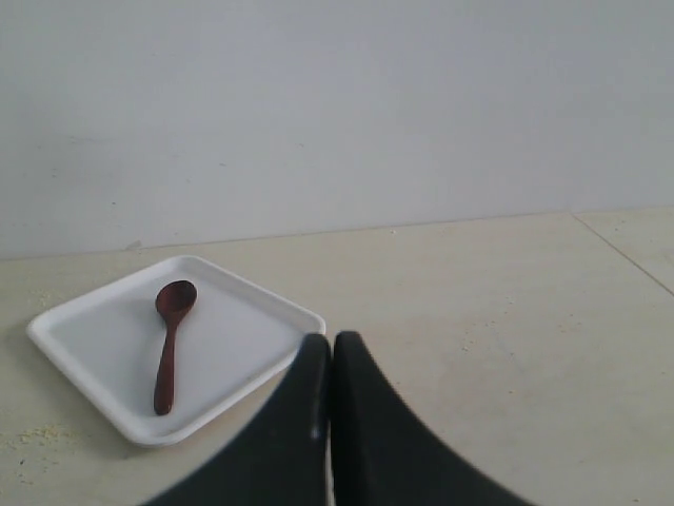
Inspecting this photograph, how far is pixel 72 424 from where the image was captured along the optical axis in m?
0.408

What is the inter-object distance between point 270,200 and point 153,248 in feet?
0.550

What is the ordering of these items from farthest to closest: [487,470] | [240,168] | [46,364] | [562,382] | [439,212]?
1. [439,212]
2. [240,168]
3. [46,364]
4. [562,382]
5. [487,470]

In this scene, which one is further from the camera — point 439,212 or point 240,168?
point 439,212

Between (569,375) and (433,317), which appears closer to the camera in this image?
(569,375)

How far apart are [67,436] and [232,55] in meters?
0.406

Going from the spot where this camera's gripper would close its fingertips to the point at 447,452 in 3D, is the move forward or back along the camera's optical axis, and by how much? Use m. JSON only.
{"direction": "back", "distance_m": 0.048}

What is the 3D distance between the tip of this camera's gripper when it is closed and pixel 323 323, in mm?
374

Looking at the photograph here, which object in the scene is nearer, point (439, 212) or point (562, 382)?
point (562, 382)

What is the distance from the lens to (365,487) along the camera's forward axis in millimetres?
63

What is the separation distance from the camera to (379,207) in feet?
2.261

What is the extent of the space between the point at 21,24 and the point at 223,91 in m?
0.214

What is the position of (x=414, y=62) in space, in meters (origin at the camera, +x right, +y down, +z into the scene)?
(0.092, -0.194, 0.602)

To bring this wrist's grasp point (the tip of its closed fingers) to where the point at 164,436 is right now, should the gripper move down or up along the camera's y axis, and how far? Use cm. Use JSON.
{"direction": "down", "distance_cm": 11.6}

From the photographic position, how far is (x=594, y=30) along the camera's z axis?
1.977ft

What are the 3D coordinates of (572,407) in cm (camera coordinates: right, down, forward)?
(17.8, 13.2, 39.3)

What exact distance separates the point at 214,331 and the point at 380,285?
0.598 ft

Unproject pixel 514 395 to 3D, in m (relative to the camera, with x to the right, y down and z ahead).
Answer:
(0.140, 0.128, 0.407)

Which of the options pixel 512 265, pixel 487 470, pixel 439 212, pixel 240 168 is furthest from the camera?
pixel 439 212

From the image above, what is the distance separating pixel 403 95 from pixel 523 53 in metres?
0.145

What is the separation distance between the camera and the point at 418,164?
665 mm

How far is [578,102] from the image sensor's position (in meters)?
0.644

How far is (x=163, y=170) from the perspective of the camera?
640mm

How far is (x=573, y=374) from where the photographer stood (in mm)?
425

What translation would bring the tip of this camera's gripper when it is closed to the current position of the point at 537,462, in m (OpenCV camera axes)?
(0.136, 0.122, 0.230)

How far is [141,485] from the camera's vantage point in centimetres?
35.3

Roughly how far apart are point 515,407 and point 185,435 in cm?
24.5
